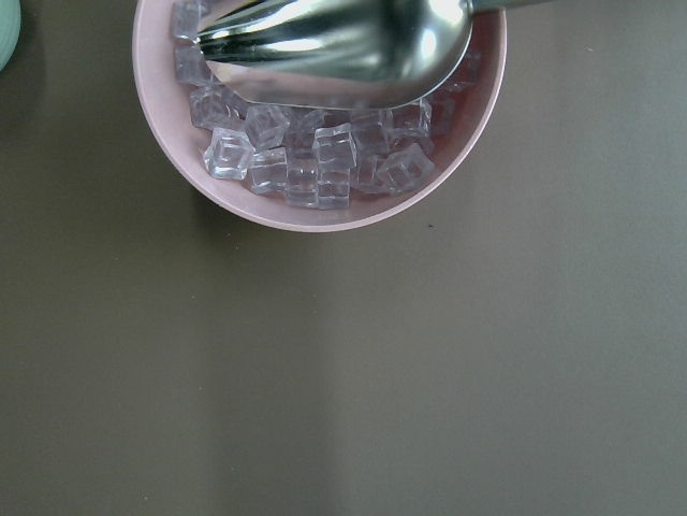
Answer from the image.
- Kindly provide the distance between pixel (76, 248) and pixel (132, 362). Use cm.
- 9.5 cm
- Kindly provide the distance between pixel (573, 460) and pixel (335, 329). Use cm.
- 19.3 cm
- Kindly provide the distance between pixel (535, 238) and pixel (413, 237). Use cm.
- 8.5 cm
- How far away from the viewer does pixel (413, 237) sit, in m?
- 0.355 m
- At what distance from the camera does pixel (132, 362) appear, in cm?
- 37.3 cm
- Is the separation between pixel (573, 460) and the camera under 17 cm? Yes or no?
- no
